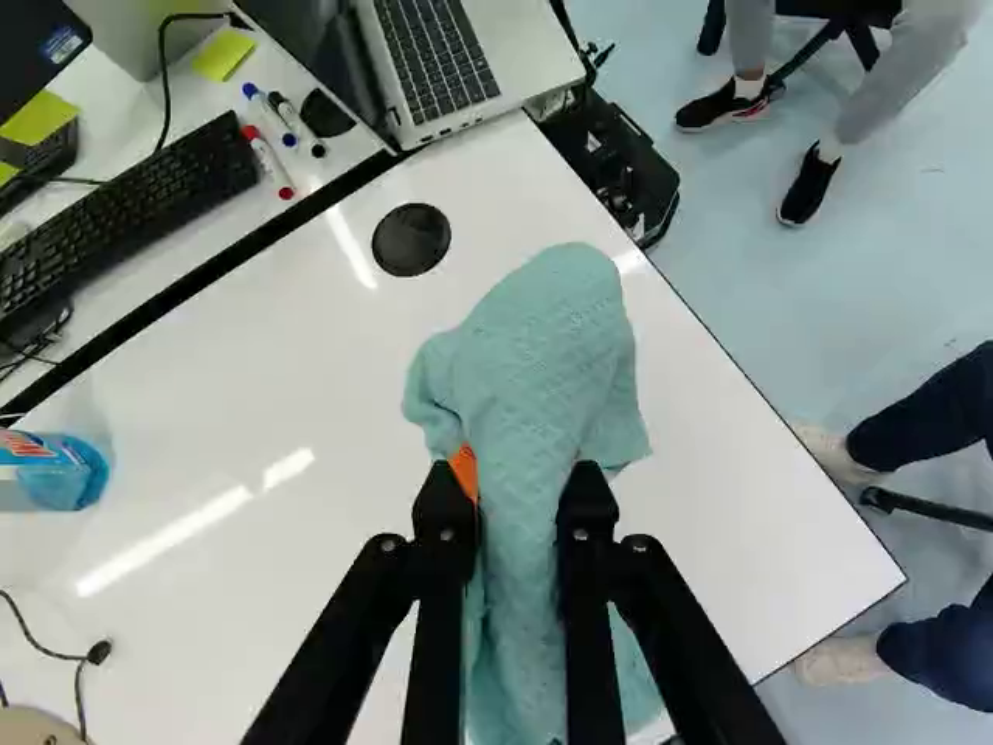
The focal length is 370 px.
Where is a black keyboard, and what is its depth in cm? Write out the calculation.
Pixel: (442, 69)
Endpoints: (395, 64), (475, 35)
Apparent size = √((475 − 395)² + (64 − 35)²) = 85 px
Real size ≈ 10.1 cm
Depth = focal length × real size ÷ apparent size = 370 × 10.1 ÷ 85 = 44.0 cm
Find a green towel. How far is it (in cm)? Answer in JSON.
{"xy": [529, 384], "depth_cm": 11.5}
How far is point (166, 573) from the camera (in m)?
0.359
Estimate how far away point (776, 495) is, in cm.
30.5
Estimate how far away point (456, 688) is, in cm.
8.0
